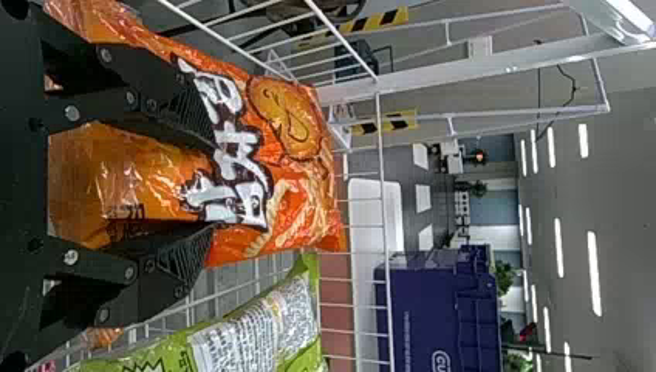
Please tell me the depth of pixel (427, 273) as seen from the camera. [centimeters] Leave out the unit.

90.7

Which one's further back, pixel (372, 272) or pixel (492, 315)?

pixel (372, 272)

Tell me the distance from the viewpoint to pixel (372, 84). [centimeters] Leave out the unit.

34.2

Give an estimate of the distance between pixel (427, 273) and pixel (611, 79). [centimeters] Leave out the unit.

143.2

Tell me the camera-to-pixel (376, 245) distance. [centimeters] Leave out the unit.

105.6

